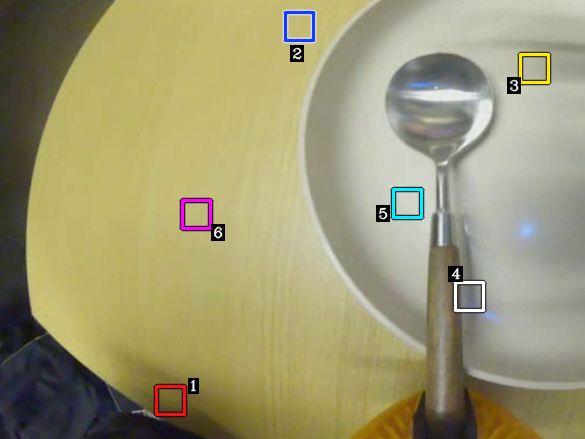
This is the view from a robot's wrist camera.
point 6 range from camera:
23.4 cm
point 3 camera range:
13.4 cm
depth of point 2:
21.6 cm
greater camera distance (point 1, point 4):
Point 1
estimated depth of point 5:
15.5 cm
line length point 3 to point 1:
33.5 cm
